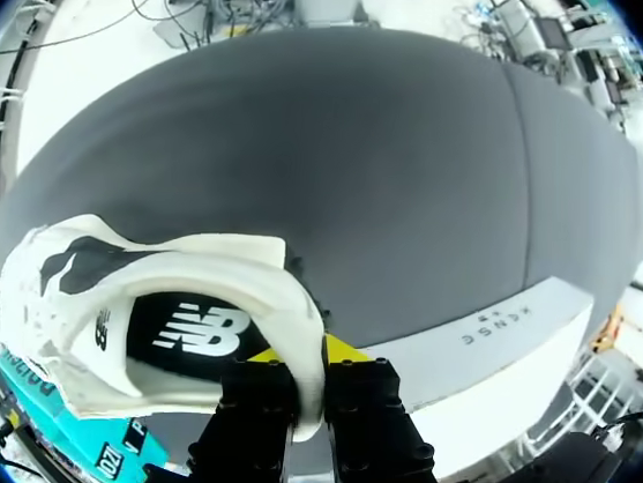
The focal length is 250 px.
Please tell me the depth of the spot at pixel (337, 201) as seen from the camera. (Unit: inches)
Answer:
It's about 8.8 in away.
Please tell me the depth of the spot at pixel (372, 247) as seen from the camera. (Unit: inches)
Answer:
It's about 9.2 in away.
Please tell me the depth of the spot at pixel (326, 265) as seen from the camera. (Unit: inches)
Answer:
It's about 9.2 in away.
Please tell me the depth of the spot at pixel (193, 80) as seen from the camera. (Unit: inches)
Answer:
It's about 7.2 in away.
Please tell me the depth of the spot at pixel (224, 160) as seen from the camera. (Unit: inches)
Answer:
It's about 8.1 in away.
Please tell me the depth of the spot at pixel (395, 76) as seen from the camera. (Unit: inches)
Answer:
It's about 7.9 in away.
